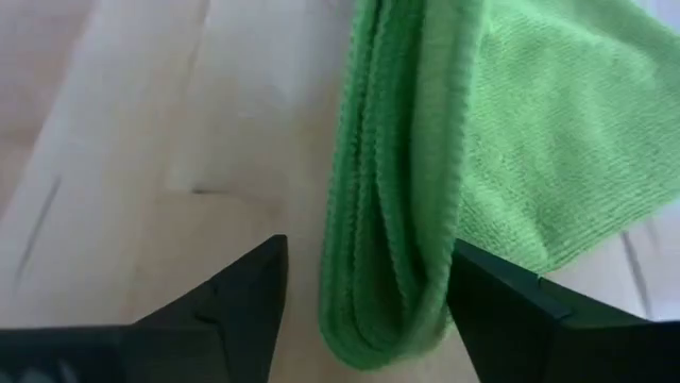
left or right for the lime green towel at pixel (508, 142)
Confirmed: right.
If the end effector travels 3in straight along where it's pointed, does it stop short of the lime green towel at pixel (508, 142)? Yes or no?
no
